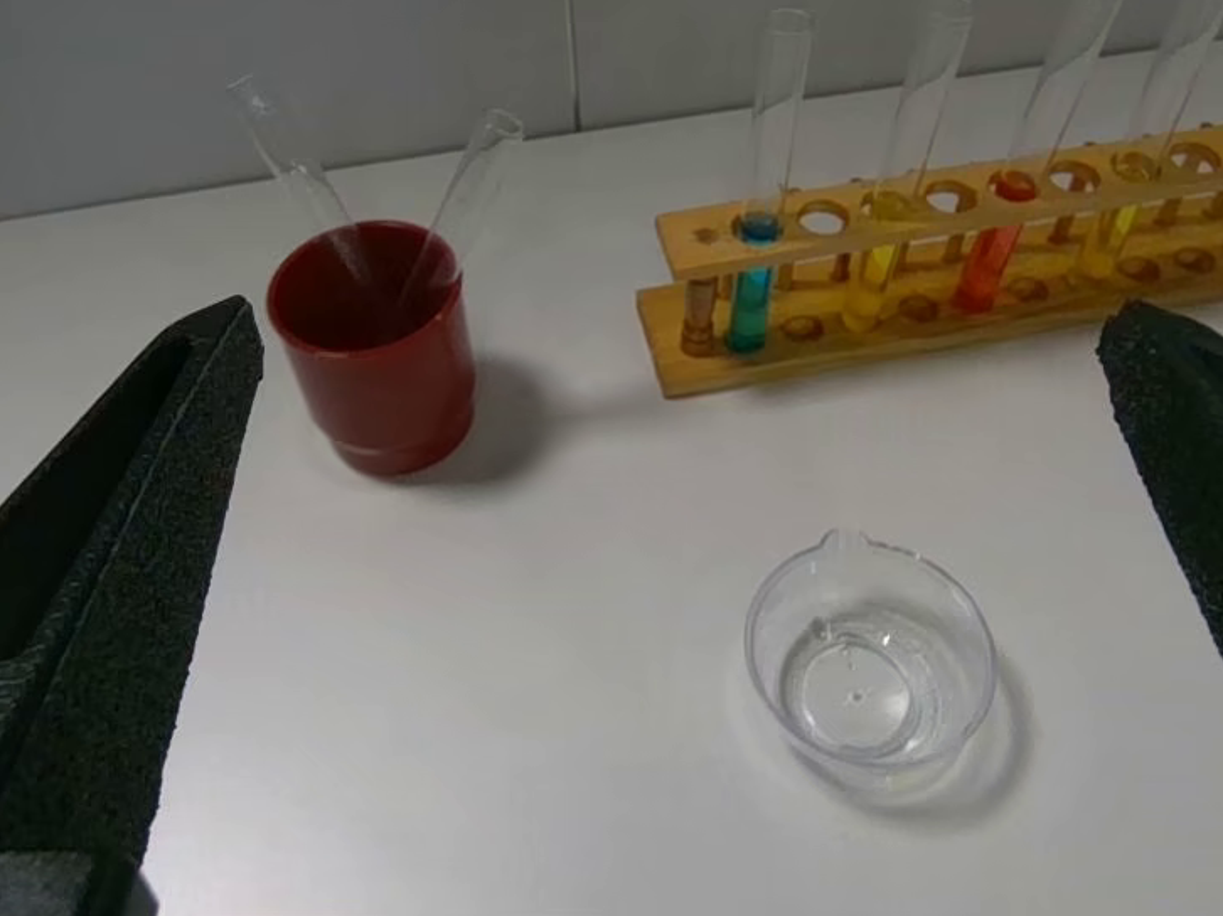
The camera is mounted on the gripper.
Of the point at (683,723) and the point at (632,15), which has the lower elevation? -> The point at (683,723).
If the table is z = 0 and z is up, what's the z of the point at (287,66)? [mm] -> 56 millimeters.
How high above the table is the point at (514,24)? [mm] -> 63 millimeters.
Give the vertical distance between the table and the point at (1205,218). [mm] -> 15 millimeters.
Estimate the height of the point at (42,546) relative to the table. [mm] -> 327 millimeters.
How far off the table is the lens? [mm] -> 399 millimeters.
